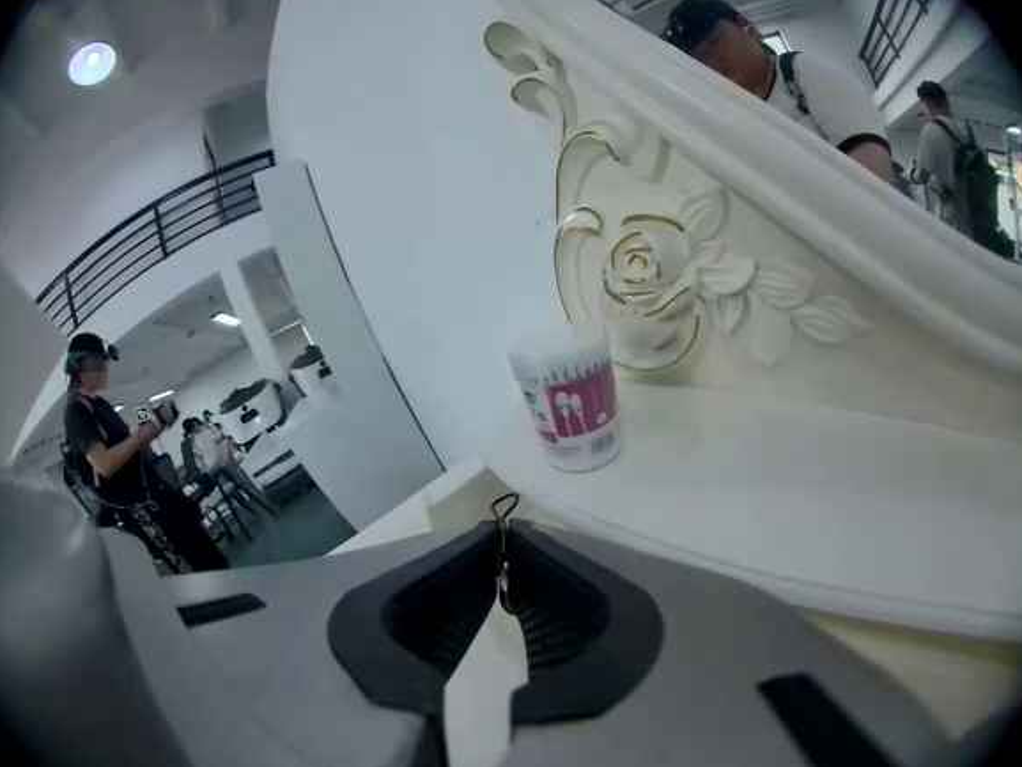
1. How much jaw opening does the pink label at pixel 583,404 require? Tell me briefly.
Around 1.4in, I'd say.
